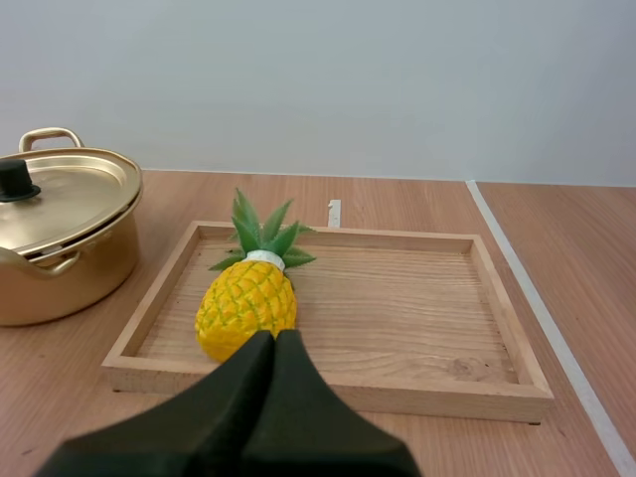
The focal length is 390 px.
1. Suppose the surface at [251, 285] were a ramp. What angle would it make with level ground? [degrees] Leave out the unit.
11
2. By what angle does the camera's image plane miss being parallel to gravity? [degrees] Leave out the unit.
36
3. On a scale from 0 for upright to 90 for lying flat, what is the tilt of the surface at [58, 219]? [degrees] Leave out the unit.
81
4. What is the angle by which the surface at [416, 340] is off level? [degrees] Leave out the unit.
1
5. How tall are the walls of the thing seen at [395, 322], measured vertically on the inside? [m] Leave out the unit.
0.016
